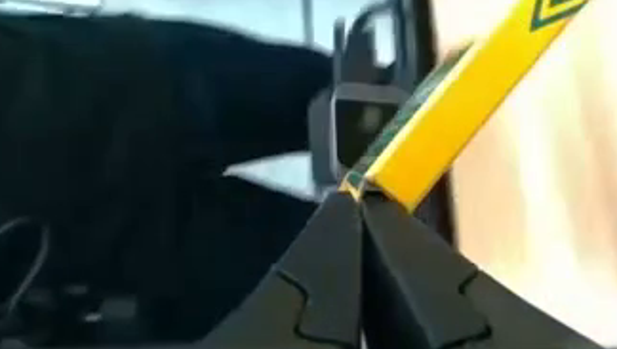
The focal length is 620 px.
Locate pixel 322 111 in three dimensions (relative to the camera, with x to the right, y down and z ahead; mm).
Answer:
(7, -31, 298)

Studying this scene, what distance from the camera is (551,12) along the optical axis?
0.352ft

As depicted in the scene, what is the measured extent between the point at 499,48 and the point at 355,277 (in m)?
0.055

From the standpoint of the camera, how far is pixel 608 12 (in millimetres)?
220

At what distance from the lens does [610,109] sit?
0.220 m

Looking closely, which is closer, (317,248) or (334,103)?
(317,248)

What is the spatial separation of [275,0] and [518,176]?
248.8 centimetres

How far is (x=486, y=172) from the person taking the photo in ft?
0.911

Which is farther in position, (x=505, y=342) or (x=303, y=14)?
(x=303, y=14)

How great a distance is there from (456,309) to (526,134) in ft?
0.675

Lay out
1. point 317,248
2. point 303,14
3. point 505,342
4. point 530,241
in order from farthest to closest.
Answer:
point 303,14 > point 530,241 > point 317,248 > point 505,342

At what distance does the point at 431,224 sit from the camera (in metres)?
0.303

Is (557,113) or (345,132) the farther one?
(345,132)

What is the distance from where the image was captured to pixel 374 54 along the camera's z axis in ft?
1.046

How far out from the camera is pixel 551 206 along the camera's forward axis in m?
0.244

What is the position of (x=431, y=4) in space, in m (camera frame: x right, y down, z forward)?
(0.064, -0.088, 0.315)

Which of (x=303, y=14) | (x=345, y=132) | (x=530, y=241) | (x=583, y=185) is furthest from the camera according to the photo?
(x=303, y=14)

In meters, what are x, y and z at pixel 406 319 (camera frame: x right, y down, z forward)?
(0.011, 0.016, 0.073)

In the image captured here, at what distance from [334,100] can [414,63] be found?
52mm

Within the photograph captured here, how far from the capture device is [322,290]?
2.80 inches

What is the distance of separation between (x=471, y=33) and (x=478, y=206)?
0.263 feet

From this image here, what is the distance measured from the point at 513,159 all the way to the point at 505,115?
19mm

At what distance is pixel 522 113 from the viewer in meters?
0.257
